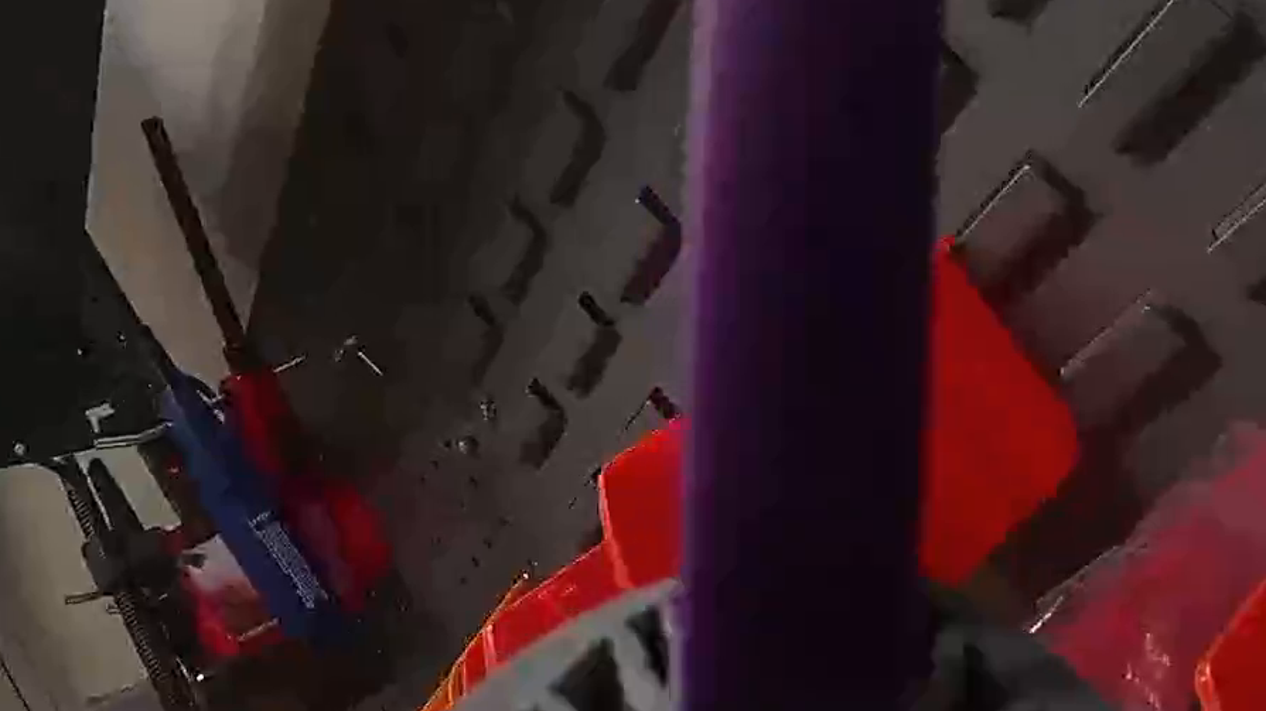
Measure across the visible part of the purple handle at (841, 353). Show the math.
True span ≈ 1.3 cm
Endpoints: (692, 350), (925, 356)
Apparent span = √((925 − 692)² + (356 − 350)²) = 233 px
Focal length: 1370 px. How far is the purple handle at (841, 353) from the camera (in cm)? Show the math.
Depth = focal length × true span / apparent span = 1370 × 1.3 / 233 = 7.6 cm
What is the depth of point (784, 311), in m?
0.074
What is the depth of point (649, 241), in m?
0.516
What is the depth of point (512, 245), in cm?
58.6
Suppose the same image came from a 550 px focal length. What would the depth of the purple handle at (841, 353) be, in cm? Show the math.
Depth = focal length × true span / apparent span = 550 × 1.3 / 233 = 3.1 cm
